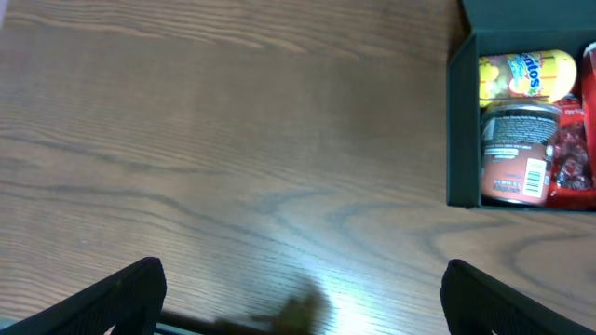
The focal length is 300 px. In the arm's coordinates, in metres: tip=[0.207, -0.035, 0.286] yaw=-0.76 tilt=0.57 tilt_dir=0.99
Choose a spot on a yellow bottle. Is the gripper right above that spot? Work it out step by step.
Yellow bottle: pixel (526, 74)
Going straight down, the gripper lands at: (325, 218)
Error right in the image ≈ 0.214 m
Error up in the image ≈ 0.157 m
Image right, in the arm's axes = (cos(yaw), sin(yaw)) = (cos(-0.76), sin(-0.76)) = (0.725, -0.689)
Image up, in the arm's axes = (-sin(yaw), cos(yaw)) = (0.689, 0.725)
Move = error right · image right + error up · image up = 0.214 · (0.725, -0.689) + 0.157 · (0.689, 0.725) = (0.263, -0.034) m
Target = tip + move = (0.207, -0.035) + (0.263, -0.034) = (0.470, -0.069) m
Distance to move = √(0.263² + (-0.034)²) = 0.265 m
Lined up (within 0.02 m)? 0.265 ≥ 0.02, so no
